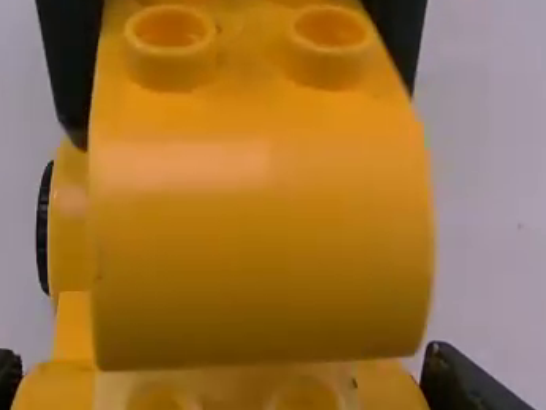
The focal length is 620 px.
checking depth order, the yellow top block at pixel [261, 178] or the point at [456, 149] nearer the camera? The yellow top block at pixel [261, 178]
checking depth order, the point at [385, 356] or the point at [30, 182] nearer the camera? The point at [385, 356]
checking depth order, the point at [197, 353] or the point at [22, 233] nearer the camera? The point at [197, 353]
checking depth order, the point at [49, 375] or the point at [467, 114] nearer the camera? The point at [49, 375]
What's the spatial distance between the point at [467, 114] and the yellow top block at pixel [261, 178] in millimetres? About 132 millimeters
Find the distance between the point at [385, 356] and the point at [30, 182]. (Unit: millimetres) About 106 millimeters
